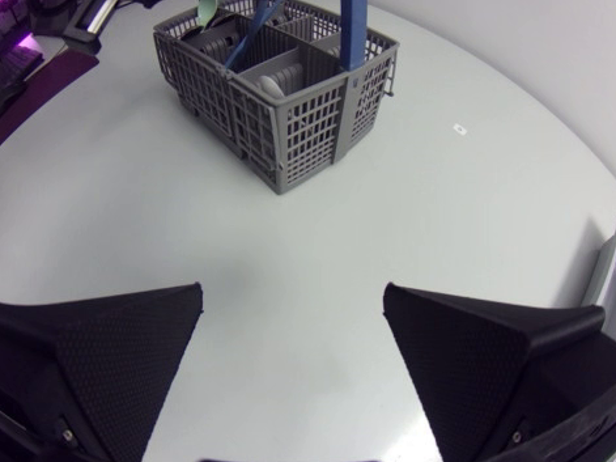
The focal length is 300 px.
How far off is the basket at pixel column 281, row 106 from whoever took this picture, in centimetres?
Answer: Approximately 18.0 cm
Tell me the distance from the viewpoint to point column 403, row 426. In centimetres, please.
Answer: Approximately 19.4 cm
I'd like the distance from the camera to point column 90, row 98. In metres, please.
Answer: Approximately 0.355 m
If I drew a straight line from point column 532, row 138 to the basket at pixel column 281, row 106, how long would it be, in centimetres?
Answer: Approximately 41.4 cm
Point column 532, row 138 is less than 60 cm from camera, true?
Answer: Yes
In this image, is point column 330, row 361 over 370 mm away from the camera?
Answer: No
